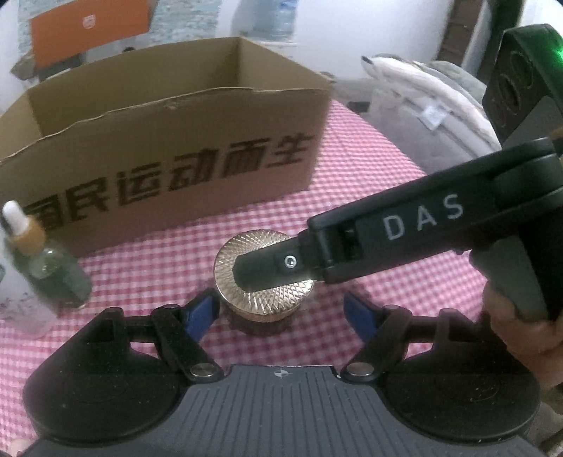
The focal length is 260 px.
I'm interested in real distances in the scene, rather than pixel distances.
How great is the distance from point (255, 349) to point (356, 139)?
0.309m

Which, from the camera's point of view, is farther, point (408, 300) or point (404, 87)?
point (404, 87)

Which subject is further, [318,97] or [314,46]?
[314,46]

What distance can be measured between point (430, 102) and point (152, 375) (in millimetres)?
665

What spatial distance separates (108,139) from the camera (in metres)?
0.140

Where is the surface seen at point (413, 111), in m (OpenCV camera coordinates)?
(0.323, -0.294, 0.537)

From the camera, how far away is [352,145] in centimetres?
33.9

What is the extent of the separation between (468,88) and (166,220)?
843 millimetres

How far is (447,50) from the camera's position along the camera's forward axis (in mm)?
1825

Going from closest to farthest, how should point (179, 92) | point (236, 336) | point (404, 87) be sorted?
point (236, 336)
point (179, 92)
point (404, 87)

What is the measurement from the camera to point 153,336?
8.6cm

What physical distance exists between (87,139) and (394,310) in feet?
0.649

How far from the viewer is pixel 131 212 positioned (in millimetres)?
195

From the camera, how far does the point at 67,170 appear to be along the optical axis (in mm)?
136

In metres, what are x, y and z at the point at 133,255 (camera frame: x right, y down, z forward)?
(-0.122, 0.019, 0.193)

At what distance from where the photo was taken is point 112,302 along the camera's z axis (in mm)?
165

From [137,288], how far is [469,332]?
205mm

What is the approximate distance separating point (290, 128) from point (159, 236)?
0.471ft

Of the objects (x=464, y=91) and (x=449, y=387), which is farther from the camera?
(x=464, y=91)

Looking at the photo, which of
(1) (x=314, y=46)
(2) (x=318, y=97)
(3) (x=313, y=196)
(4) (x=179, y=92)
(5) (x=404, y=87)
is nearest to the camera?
(2) (x=318, y=97)

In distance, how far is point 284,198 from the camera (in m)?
0.257

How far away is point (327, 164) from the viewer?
0.991ft

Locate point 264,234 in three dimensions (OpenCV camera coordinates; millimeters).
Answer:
(-10, 1, 158)
